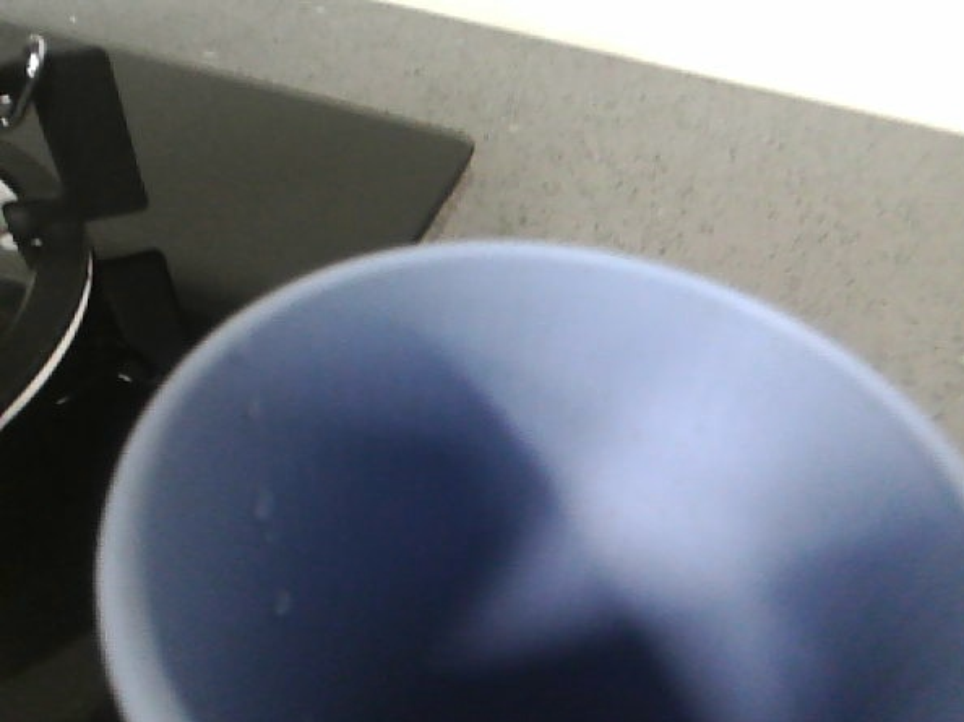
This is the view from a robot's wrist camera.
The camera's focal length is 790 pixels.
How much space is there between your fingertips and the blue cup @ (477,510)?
14 mm
